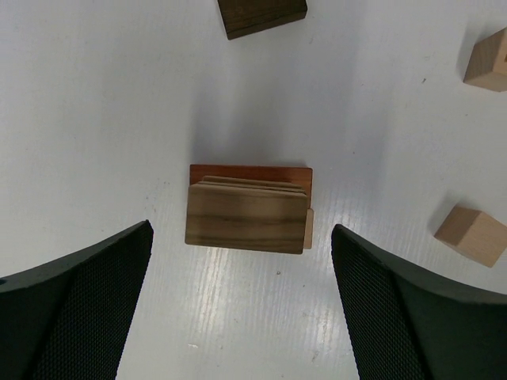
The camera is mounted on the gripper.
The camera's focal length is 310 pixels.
A box must be placed so both the dark brown block @ 245,17 and the light tan cube @ 476,235 are to its left in the image. Which one should it sit just beside, the light tan cube @ 476,235 or the dark brown block @ 245,17?
the light tan cube
Suppose the picture is spun 180°: on which side of the light tan cube @ 476,235 does the dark brown block @ 245,17 land, left or right?
right
If the photo were a map with north at the top, would the light tan cube @ 476,235 be south of the dark brown block @ 245,17?
yes
